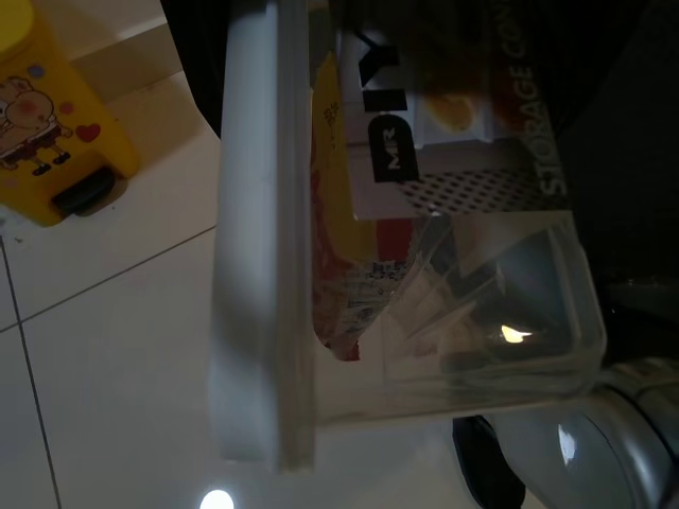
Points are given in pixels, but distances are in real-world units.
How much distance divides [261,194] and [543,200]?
0.137 feet

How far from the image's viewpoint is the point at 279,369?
0.049 m

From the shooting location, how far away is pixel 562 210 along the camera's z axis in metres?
0.064

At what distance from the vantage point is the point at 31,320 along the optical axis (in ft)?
1.974

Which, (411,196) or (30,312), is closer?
(411,196)

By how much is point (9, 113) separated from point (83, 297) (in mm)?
258

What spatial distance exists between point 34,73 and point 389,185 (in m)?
0.620

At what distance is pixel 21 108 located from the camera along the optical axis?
0.527 m

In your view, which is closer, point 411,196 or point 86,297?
point 411,196

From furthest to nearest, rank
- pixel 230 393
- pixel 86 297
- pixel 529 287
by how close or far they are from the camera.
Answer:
1. pixel 86 297
2. pixel 529 287
3. pixel 230 393

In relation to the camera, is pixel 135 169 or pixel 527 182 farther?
pixel 135 169

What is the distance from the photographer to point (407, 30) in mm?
67

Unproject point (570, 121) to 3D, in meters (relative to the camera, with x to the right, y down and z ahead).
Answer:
(0.041, -0.025, 0.074)

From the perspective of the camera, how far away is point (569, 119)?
7.4 centimetres

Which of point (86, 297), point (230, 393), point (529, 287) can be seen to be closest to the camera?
point (230, 393)

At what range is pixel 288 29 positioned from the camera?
0.059m

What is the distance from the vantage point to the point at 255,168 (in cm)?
5.5

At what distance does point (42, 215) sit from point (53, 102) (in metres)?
0.217

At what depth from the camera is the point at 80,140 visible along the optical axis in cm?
61.7

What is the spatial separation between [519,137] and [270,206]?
40 mm

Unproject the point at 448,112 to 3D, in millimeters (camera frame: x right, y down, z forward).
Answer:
(17, -23, 66)

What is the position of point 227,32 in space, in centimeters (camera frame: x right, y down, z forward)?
(-1.7, -3.5, 6.3)
